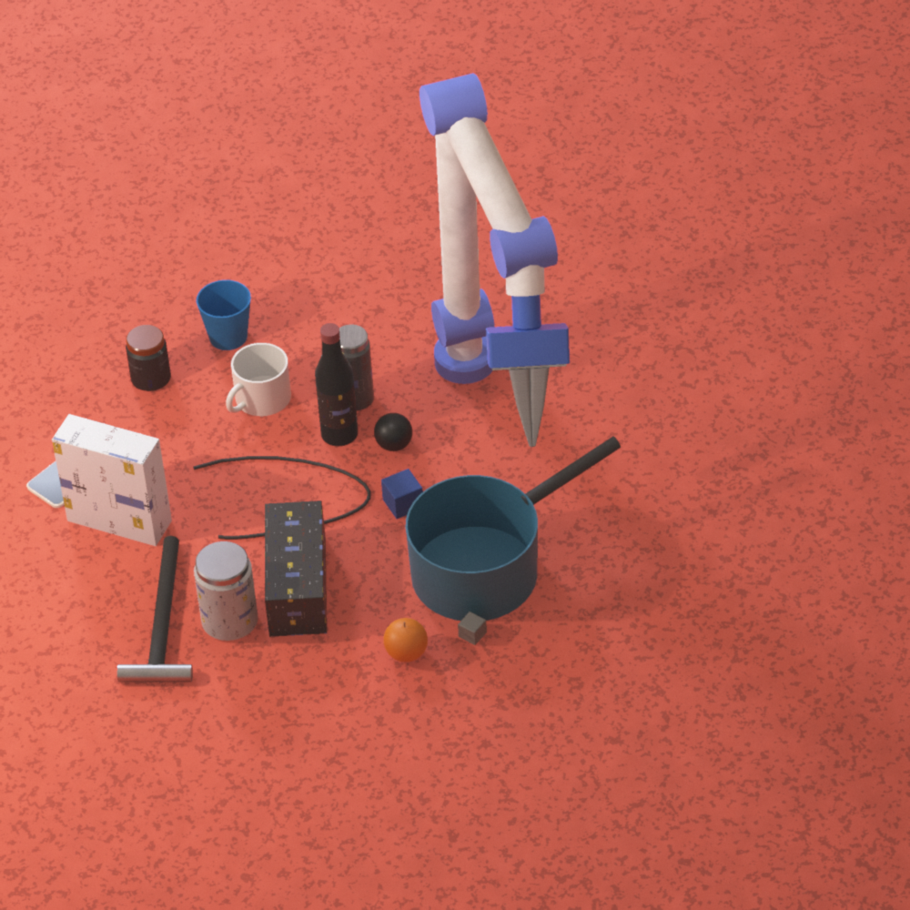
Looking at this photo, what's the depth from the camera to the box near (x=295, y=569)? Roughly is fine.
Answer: In this image, the depth of the box near (x=295, y=569) is roughly 4.7 meters.
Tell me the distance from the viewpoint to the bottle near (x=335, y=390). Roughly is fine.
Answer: From the lens, the bottle near (x=335, y=390) is about 4.9 meters away.
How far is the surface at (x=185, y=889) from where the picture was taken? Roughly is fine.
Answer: The camera sees the surface at (x=185, y=889) at a depth of 4.4 meters.
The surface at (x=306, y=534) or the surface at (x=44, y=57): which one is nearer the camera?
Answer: Out of the surface at (x=306, y=534) and the surface at (x=44, y=57), closest to the camera is the surface at (x=306, y=534).
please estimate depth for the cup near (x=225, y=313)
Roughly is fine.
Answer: The depth at the cup near (x=225, y=313) is 5.2 meters.
